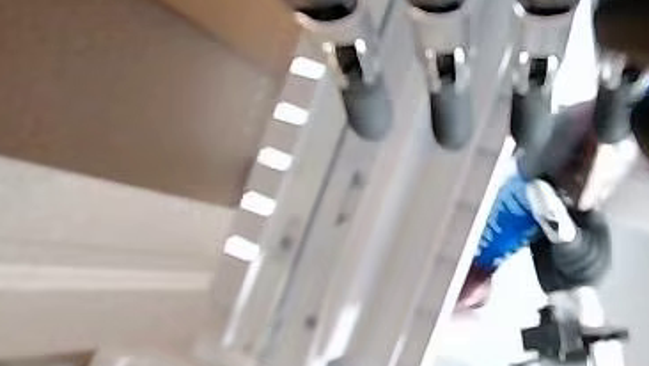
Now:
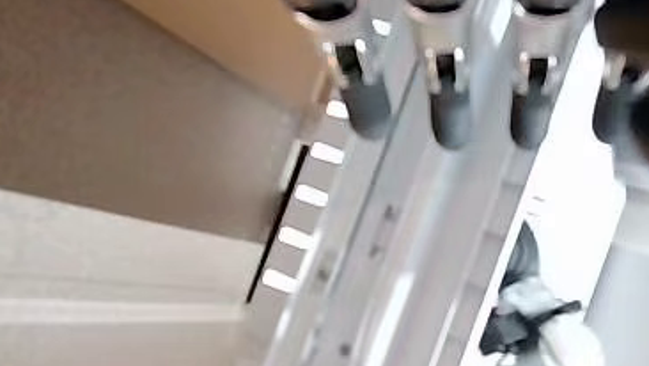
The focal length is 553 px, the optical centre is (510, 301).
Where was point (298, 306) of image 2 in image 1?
[261, 275]
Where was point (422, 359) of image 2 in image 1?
[390, 332]
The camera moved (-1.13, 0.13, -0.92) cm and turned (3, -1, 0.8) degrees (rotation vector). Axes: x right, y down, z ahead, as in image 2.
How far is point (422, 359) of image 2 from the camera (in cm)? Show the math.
Same point in image 1: (390, 332)
Lens distortion: small
Without the rotation = (390, 332) rotated by (-3, 1, -0.8) degrees = (400, 363)
Parallax in x = 400 - 422 = -22 px
Pixels from centre = 400 - 510 = -110 px
Depth = (focal length * move right - pixels from centre * move ahead) / parallax = (553 * (-1.13) - (-110) * (-0.92)) / (-22) = (-624.89 - 101.2) / (-22) = -726.09 / (-22) = 33.0 cm
